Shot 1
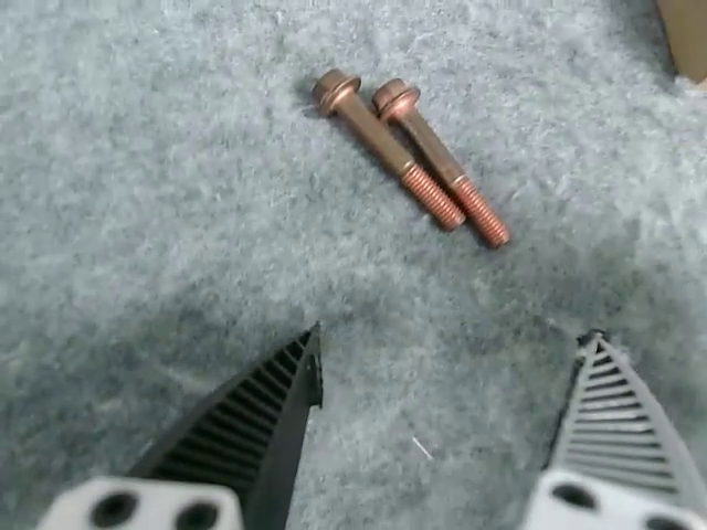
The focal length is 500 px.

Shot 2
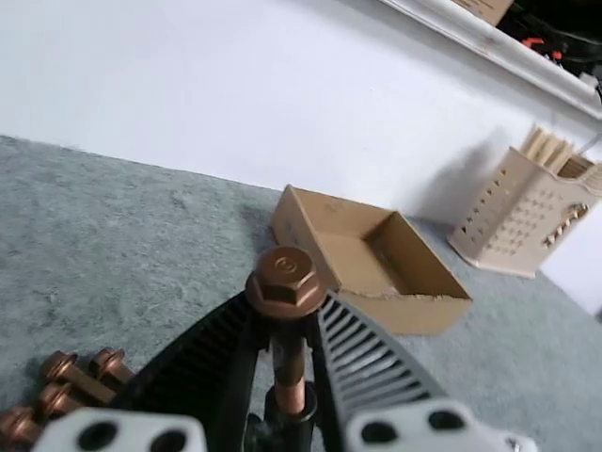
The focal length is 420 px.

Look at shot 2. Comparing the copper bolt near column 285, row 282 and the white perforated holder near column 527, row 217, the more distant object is the white perforated holder.
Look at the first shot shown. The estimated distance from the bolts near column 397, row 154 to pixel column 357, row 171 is 1.7 cm.
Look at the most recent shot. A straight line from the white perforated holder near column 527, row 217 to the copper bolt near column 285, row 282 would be 58.8 cm long.
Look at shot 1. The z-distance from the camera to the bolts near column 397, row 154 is 18.7 cm.
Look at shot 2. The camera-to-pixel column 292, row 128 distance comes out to 52.5 cm.
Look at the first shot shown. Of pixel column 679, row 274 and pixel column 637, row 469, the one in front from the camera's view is pixel column 637, row 469.
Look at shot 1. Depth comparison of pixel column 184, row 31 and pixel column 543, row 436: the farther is pixel column 184, row 31.
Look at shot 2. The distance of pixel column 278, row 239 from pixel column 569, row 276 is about 81.4 cm.
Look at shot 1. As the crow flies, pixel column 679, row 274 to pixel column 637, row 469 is 15.0 cm.
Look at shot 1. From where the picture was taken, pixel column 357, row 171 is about 19.3 cm away.
